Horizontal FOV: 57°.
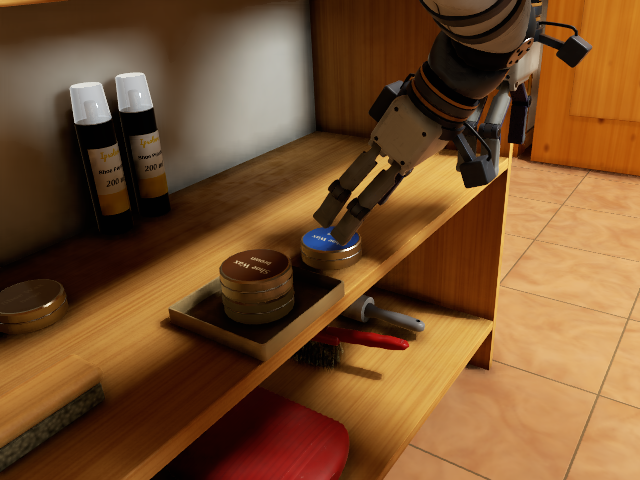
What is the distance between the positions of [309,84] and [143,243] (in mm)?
545

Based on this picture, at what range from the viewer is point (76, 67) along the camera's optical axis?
0.748m

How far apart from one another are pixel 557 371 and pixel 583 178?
117.0 cm

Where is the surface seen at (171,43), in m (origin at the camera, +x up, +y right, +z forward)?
(0.288, -0.217, 0.863)

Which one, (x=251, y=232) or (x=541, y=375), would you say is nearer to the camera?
(x=251, y=232)

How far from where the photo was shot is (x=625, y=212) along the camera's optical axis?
1.850m

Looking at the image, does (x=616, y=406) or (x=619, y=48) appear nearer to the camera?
(x=616, y=406)

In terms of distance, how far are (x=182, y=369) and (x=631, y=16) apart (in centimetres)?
199.7

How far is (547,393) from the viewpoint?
3.692 ft

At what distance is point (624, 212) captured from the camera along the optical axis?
185.0 centimetres

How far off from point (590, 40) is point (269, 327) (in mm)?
1912

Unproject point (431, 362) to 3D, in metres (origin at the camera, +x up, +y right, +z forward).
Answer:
(-0.216, 0.196, 1.037)

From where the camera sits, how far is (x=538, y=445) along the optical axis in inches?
39.77

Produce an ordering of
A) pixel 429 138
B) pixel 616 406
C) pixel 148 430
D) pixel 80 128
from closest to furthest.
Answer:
pixel 148 430 → pixel 429 138 → pixel 80 128 → pixel 616 406

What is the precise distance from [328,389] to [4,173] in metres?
0.584

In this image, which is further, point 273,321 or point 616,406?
point 616,406

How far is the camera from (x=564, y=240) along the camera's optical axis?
1.697 m

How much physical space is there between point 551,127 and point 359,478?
178.3cm

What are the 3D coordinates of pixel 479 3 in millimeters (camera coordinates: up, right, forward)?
(144, 97, 358)

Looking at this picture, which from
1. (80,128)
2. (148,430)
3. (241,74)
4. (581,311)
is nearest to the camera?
(148,430)

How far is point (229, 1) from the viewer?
939 millimetres

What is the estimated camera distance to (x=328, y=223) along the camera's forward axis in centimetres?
60.6

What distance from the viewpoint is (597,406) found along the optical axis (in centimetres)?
108.7
